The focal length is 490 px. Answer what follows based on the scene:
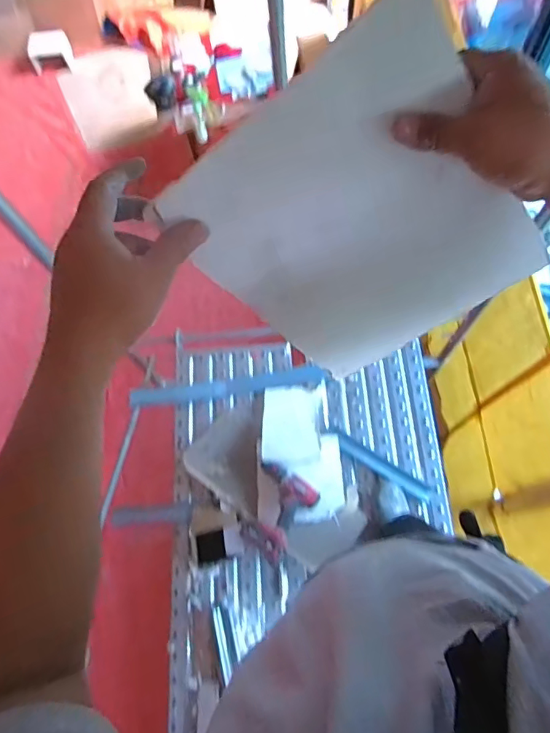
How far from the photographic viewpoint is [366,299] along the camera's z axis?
0.435 metres

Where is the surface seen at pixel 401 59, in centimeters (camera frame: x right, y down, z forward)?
(7.9, -19.2, 29.9)

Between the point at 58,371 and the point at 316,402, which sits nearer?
the point at 58,371

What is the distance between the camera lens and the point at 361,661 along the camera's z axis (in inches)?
11.15

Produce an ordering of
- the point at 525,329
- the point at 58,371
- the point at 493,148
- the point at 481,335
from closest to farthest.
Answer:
the point at 493,148, the point at 58,371, the point at 525,329, the point at 481,335

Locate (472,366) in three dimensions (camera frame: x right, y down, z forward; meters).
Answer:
(1.037, 0.002, 2.528)

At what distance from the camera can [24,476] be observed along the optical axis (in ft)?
1.150

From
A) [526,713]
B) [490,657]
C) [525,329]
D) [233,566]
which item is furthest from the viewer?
[525,329]

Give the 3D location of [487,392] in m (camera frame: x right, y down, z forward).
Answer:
(1.066, 0.131, 2.412)

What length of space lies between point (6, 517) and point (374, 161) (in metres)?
0.361

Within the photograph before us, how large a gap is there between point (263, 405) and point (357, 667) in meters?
1.232

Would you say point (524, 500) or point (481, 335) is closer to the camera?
point (524, 500)

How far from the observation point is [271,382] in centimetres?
152.7

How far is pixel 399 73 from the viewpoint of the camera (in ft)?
0.995

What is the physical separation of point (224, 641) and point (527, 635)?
1.245 m

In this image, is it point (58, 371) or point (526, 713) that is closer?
point (526, 713)

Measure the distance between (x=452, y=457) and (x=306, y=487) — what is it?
1713 millimetres

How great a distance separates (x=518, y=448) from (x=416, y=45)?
2.068 metres

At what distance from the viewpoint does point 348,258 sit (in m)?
0.405

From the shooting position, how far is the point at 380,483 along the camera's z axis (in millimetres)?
1389

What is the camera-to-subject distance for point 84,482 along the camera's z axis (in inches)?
14.32

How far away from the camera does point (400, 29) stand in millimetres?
289

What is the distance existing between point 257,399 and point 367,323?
42.70 inches
